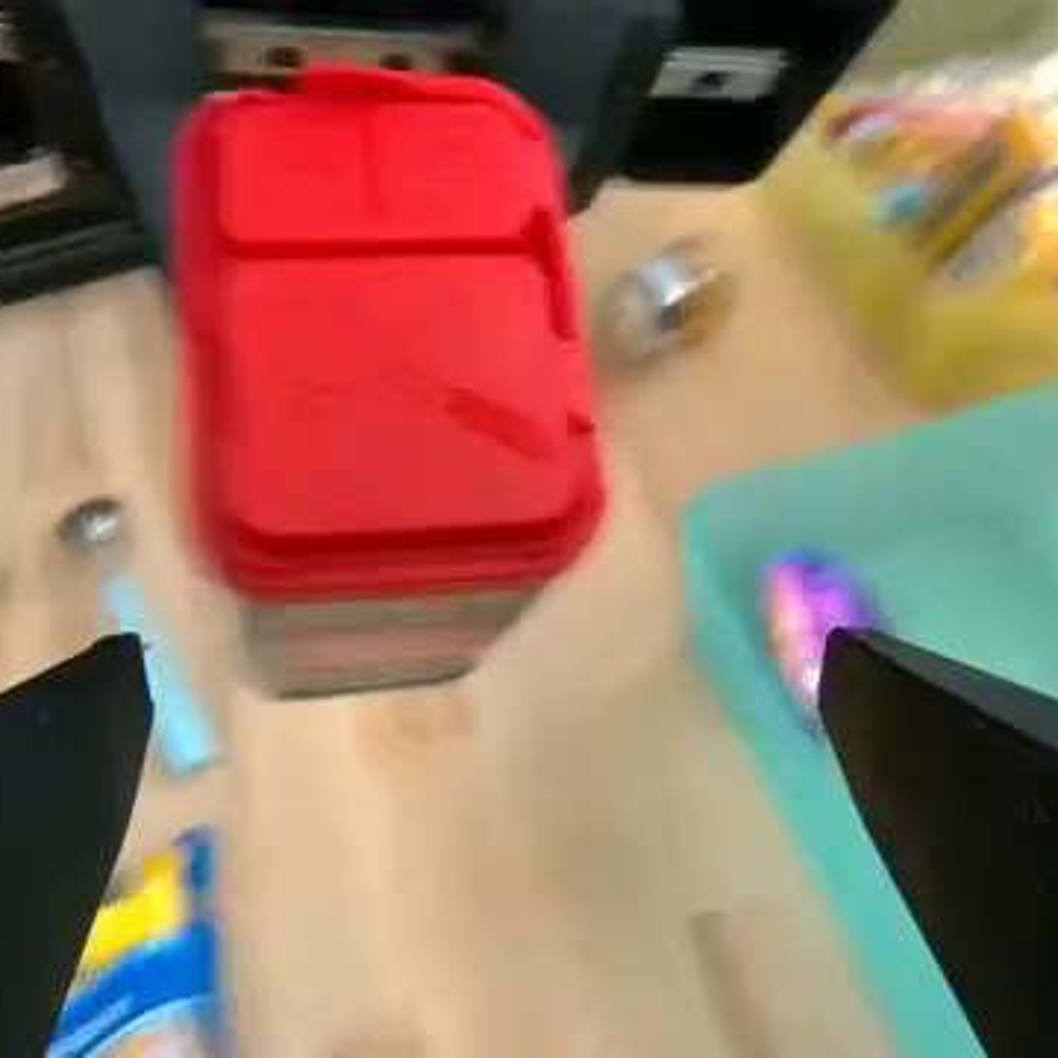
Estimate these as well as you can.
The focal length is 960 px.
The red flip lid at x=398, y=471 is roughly 4cm across.
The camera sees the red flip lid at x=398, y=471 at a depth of 10cm.
